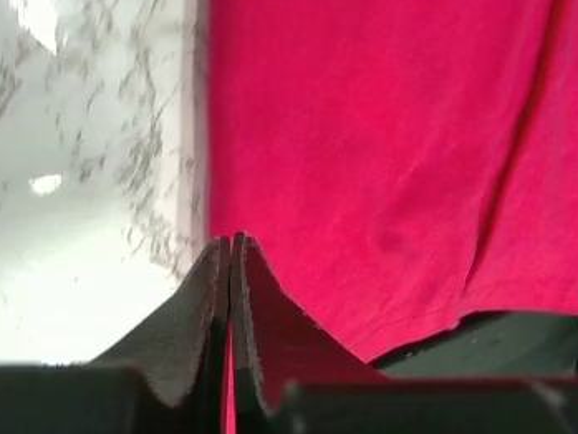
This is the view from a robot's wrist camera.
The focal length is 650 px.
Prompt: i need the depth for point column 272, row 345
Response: 8.8 cm

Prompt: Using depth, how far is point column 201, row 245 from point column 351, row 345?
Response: 8.9 cm

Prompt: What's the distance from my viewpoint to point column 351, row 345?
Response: 24.9 cm

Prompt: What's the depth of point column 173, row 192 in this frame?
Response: 17.0 cm

